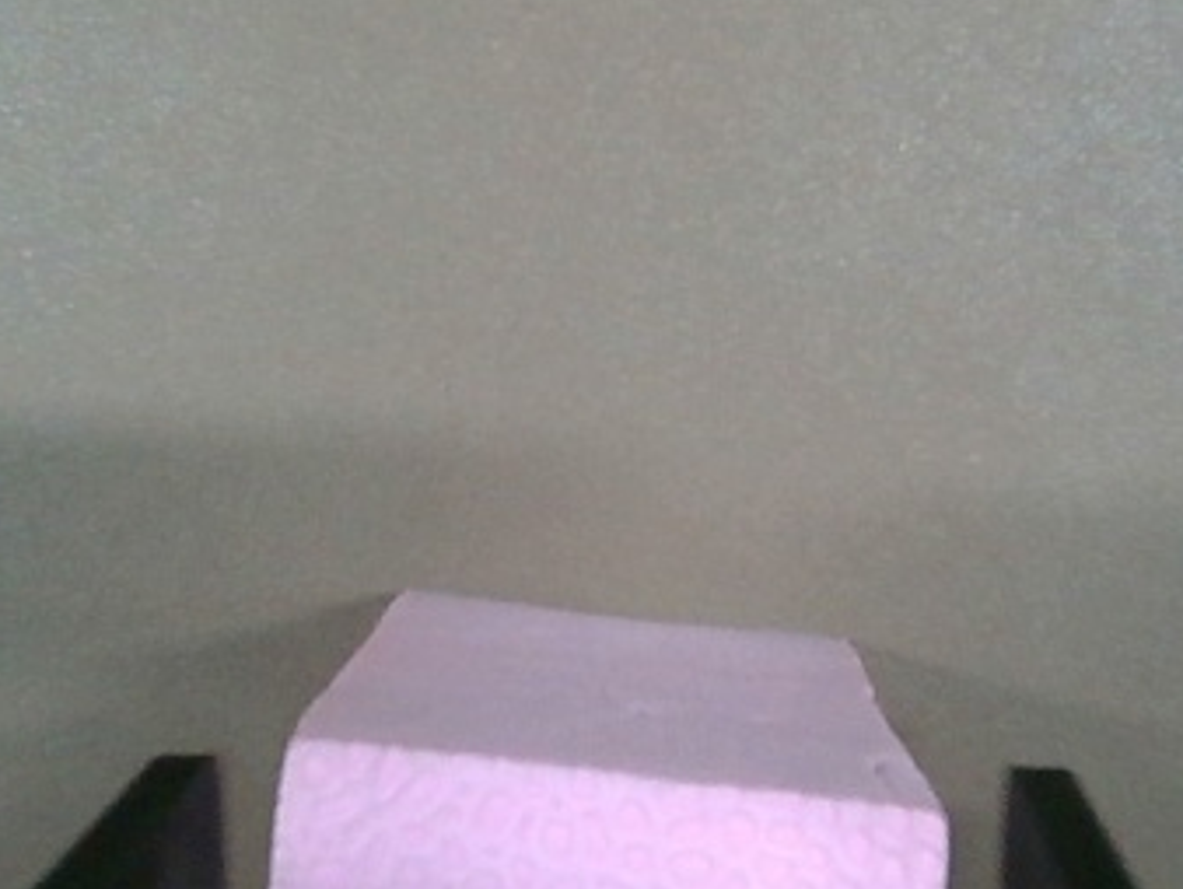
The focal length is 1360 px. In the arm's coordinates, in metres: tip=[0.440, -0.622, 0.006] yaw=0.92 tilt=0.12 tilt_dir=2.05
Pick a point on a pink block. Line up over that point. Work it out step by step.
Pink block: at (610, 869)
Spot straight below the gripper: (615, 835)
Gap right in the picture: about 0.001 m
Gap up in the picture: about 0.016 m, after correcting for the viewing angle (in raw pixels, the point is below the landing spot)
Picture right, in the arm's axes = (cos(yaw), sin(yaw)) = (cos(0.92), sin(0.92)) = (0.606, 0.796)
Picture up, in the arm's axes = (-sin(yaw), cos(yaw)) = (-0.796, 0.606)
Move = gap right * picture right + gap up * picture up = 0.001 * (0.606, 0.796) + 0.016 * (-0.796, 0.606) = (-0.012, 0.010) m
Target = tip + move = (0.440, -0.622) + (-0.012, 0.010) = (0.428, -0.612) m
Length of the move = sqrt((-0.012)^2 + 0.010^2) = 0.016 m
Lined up to begin with (within 0.02 m)? 0.016 < 0.02, so yes
